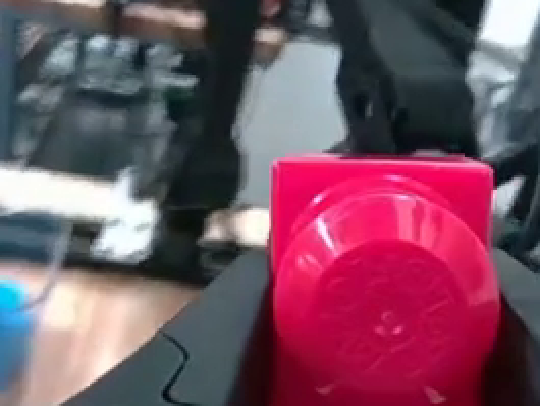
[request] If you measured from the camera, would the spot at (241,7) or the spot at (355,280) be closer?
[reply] spot at (355,280)
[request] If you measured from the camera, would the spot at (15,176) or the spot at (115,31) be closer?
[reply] spot at (15,176)
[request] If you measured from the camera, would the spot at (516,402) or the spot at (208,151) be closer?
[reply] spot at (516,402)
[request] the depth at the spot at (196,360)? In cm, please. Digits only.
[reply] 6.9
